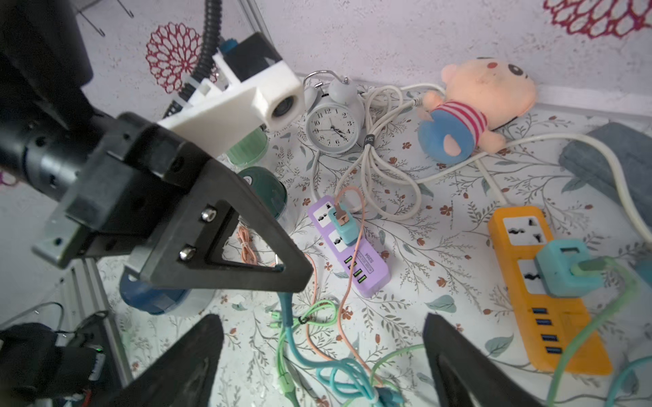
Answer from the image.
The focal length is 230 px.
### Can you see if the purple strip @ (367, 271) is left of the fingertips? Yes or no?
no

### how much further forward from fingertips to the purple strip @ (367, 271)
No need to be exact.
17 cm

